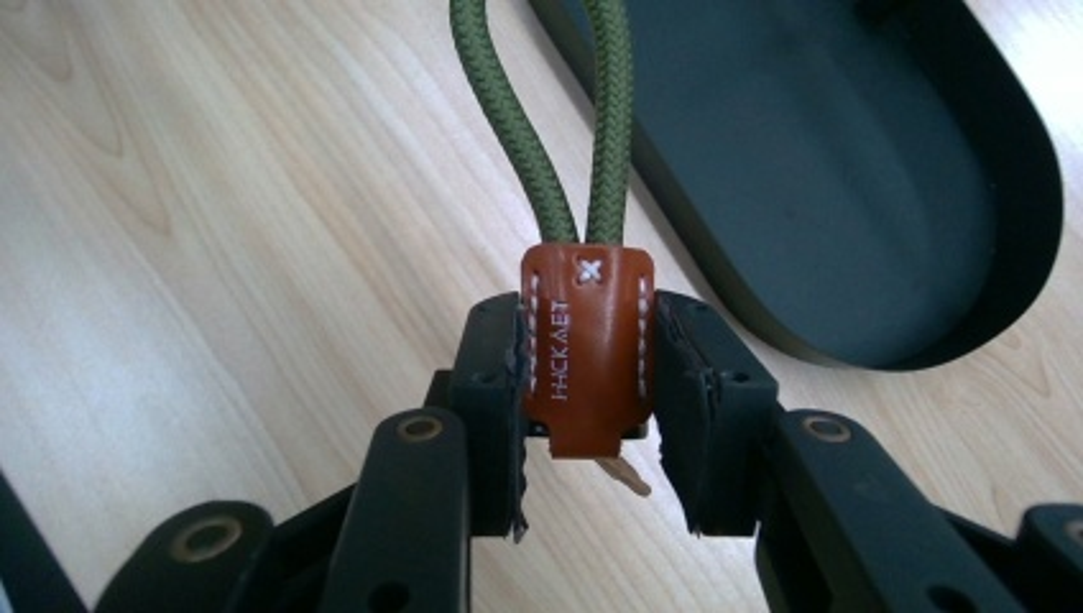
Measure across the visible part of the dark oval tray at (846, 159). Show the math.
Physical size ≈ 17.2 cm
Edge pixels: (650, 185), (1058, 185)
Size in pixels = 1058 − 650 = 408 px
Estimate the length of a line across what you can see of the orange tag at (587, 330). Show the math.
Physical size ≈ 3.6 cm
Edge pixels: (587, 246), (587, 455)
Size in pixels = 455 − 246 = 209 px
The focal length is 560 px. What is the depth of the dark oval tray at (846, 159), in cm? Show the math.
Distance from the camera = focal length × physical size / size in pixels = 560 × 17.2 / 408 = 23.6 cm
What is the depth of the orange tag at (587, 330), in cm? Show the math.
Distance from the camera = focal length × physical size / size in pixels = 560 × 3.6 / 209 = 9.6 cm
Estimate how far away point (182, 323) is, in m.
0.226
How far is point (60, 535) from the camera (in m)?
0.214
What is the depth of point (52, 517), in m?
0.214
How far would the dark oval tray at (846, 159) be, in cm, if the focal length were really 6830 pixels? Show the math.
Distance from the camera = focal length × physical size / size in pixels = 6830 × 17.2 / 408 = 287.9 cm
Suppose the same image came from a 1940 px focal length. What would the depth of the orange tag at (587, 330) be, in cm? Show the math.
Distance from the camera = focal length × physical size / size in pixels = 1940 × 3.6 / 209 = 33.4 cm
